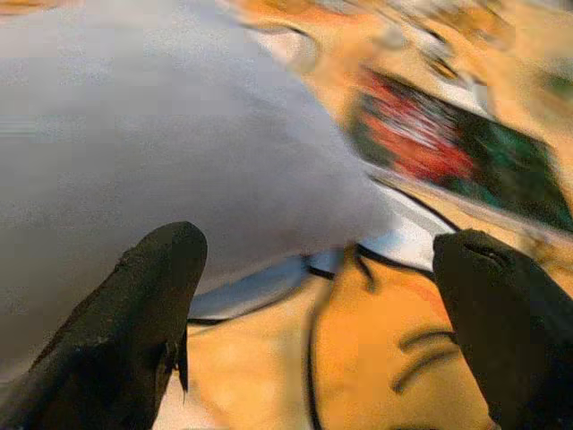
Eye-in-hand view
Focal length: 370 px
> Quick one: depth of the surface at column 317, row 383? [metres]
Roughly 0.208 m from the viewpoint.
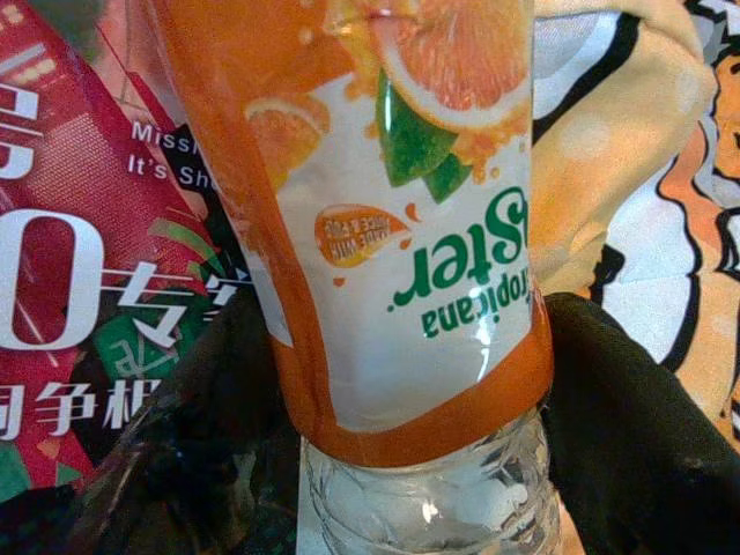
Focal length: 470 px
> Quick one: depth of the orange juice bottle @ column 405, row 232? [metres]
Roughly 0.059 m from the viewpoint.
